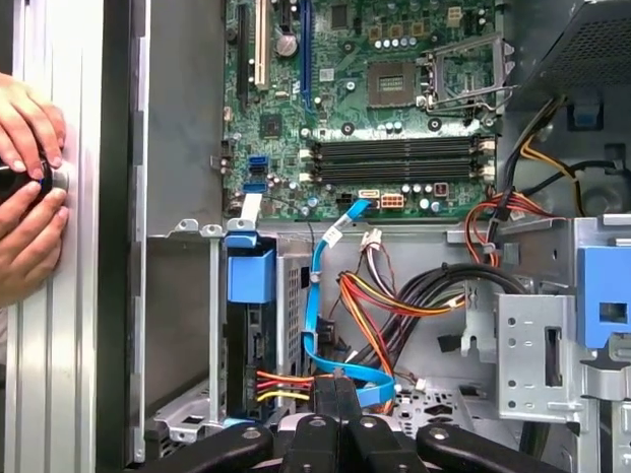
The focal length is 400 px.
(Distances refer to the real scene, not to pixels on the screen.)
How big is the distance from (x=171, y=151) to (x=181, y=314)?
12.6 centimetres

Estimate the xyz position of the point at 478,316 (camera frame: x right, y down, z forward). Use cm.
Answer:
(11.9, 5.8, 29.3)

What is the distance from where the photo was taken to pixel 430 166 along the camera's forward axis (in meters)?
0.339

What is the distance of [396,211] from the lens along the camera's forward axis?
13.72 inches

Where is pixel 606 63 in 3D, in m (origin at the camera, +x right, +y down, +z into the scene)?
(0.187, -0.112, 0.258)

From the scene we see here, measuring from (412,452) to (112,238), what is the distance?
0.199 m

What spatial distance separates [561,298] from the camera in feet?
0.621

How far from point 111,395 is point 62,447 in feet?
0.967

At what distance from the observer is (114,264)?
0.742ft

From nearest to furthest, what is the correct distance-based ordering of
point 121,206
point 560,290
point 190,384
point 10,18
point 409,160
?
point 560,290
point 121,206
point 190,384
point 409,160
point 10,18

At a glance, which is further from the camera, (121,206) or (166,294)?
(166,294)

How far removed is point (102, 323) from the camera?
0.742 ft

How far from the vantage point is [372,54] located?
1.173 ft

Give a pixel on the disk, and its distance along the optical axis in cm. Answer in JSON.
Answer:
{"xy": [251, 296], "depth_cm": 22.6}

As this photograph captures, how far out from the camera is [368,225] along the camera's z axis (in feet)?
1.190

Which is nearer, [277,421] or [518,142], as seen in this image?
[277,421]

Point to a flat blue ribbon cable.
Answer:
(314, 296)

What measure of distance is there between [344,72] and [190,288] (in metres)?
0.233

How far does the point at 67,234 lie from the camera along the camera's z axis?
1.438 ft
